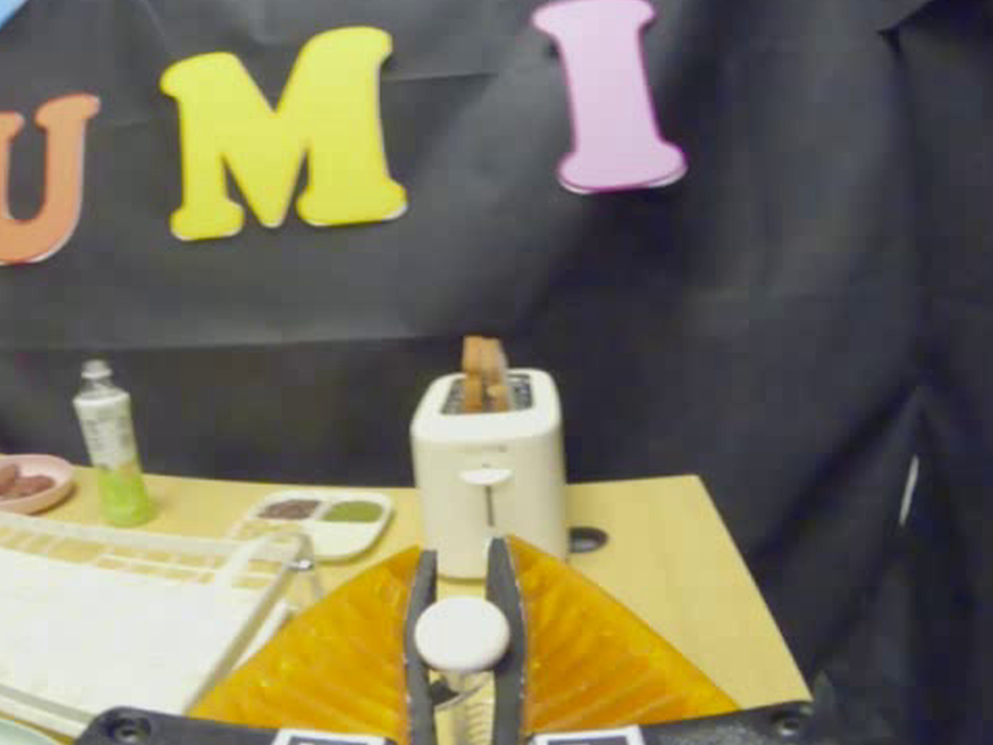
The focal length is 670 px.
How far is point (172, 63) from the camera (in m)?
0.881
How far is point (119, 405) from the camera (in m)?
0.661
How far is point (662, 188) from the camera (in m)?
0.850
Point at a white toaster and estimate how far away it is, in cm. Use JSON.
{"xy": [491, 474], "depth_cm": 51.8}
